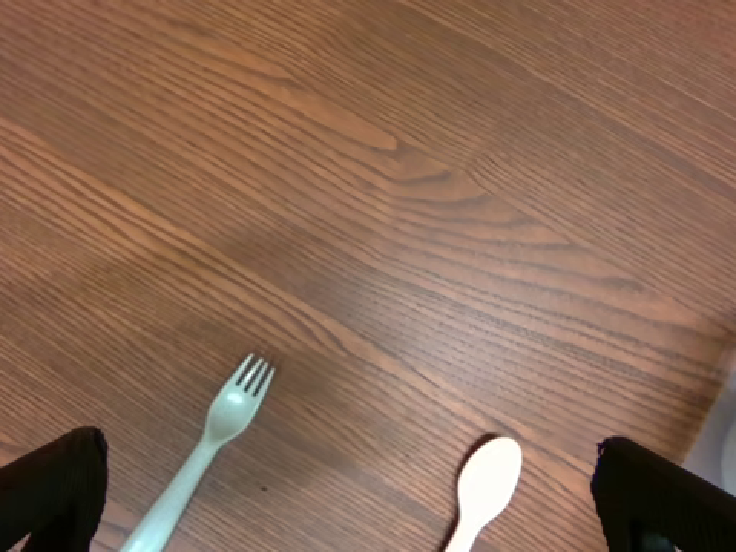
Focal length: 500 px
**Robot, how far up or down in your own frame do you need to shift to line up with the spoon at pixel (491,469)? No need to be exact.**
17 cm down

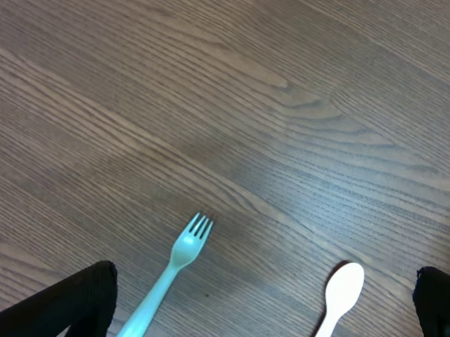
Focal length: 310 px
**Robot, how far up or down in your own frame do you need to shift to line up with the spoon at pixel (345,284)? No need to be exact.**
17 cm down

